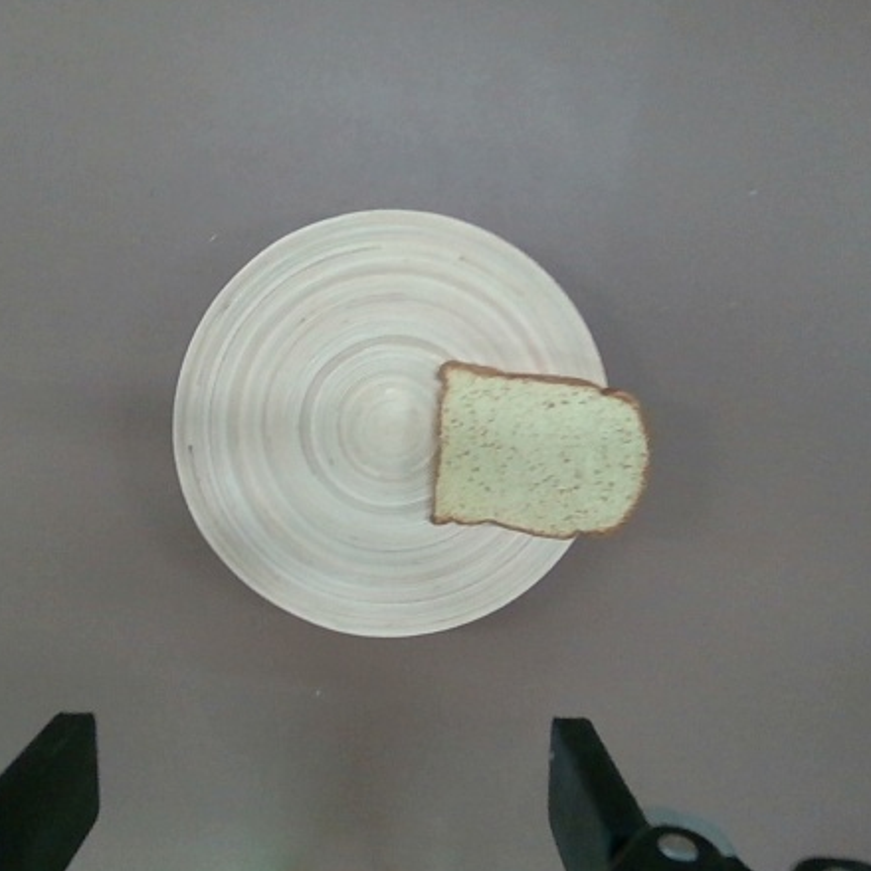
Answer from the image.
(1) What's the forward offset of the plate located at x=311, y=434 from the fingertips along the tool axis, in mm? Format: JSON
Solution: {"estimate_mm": 394}
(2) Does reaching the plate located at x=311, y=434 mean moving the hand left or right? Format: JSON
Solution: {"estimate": "left"}
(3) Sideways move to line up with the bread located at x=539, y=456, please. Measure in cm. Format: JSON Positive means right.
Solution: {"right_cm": 12.0}
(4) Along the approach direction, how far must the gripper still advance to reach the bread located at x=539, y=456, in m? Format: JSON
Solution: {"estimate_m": 0.358}
